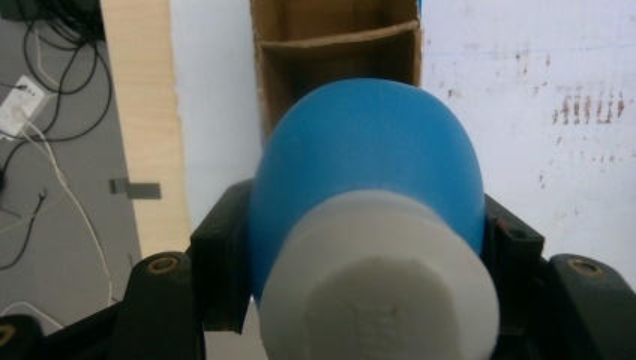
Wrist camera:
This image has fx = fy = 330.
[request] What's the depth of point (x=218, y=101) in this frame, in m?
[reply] About 0.374 m
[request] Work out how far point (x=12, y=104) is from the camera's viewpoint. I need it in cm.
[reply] About 102.4 cm
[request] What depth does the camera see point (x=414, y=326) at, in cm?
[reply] About 5.2 cm
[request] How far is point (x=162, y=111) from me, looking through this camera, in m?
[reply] About 0.388 m
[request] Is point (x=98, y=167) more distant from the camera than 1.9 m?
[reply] No
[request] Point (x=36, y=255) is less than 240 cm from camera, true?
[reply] Yes
